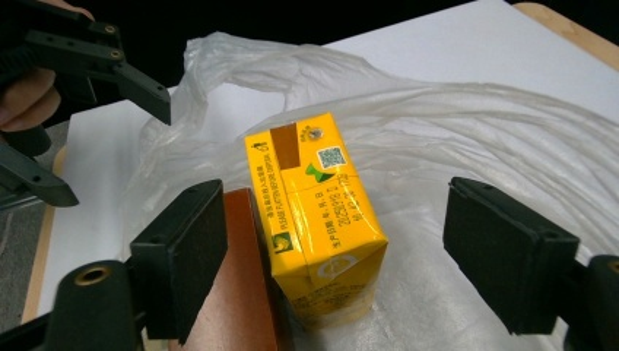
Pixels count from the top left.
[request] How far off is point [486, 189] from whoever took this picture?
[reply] around 3.4 inches
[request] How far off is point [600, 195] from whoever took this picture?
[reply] around 8.6 inches
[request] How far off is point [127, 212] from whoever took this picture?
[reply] around 7.8 inches
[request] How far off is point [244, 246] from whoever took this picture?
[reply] around 6.5 inches
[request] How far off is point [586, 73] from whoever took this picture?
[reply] around 11.5 inches
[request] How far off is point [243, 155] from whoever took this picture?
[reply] around 7.8 inches
